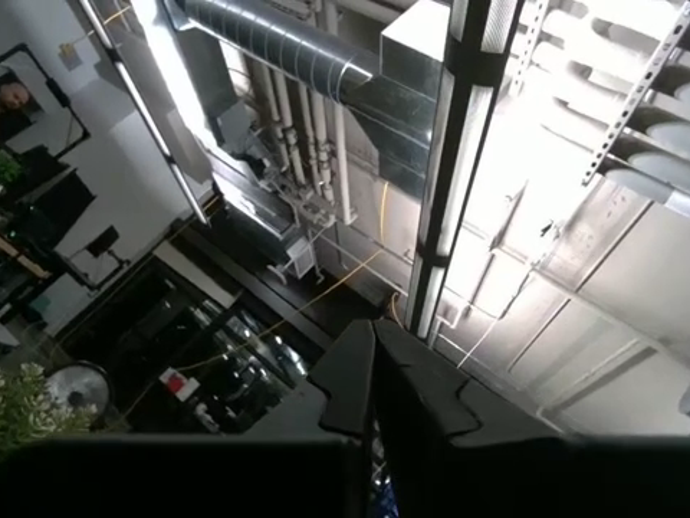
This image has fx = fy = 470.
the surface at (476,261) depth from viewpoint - 2.90 m.
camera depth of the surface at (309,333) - 4.24 m.
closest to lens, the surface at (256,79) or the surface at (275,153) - The surface at (256,79).
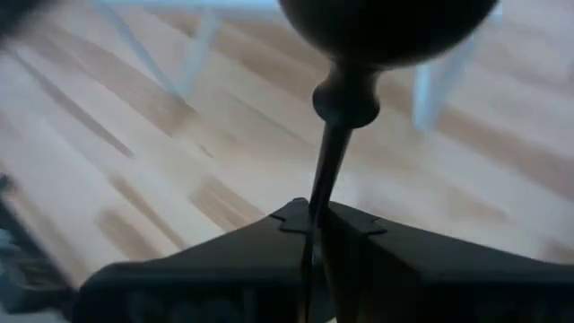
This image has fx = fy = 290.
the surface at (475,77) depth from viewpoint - 0.33 m.
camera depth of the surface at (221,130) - 0.35 m.
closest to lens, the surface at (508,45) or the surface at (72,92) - The surface at (508,45).
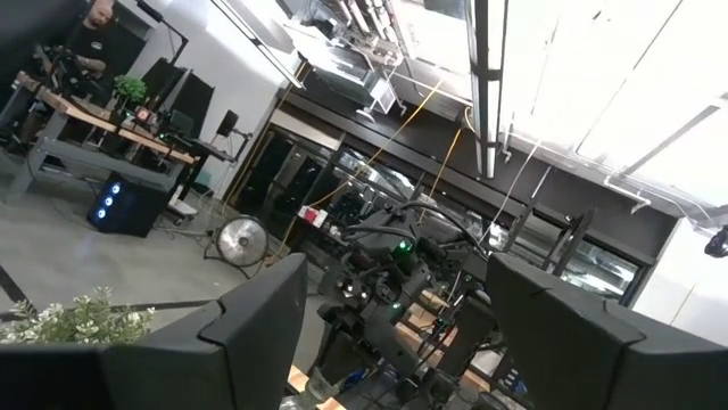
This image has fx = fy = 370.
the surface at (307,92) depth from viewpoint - 4.70 m.
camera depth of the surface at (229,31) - 4.14 m.
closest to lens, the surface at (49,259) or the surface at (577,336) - The surface at (577,336).
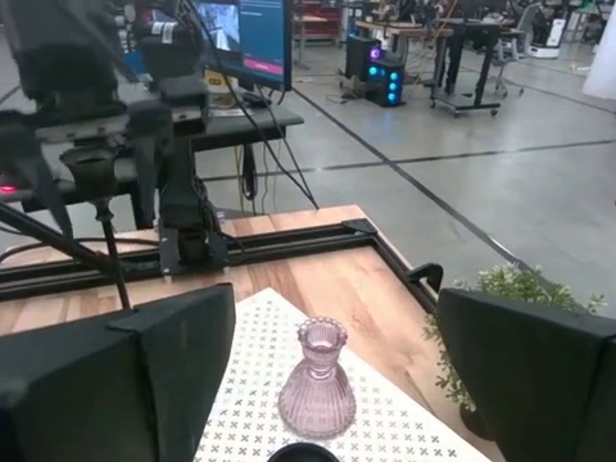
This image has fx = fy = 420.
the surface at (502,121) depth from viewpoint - 5.14 m.
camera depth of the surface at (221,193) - 3.06 m.
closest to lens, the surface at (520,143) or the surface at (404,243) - The surface at (404,243).
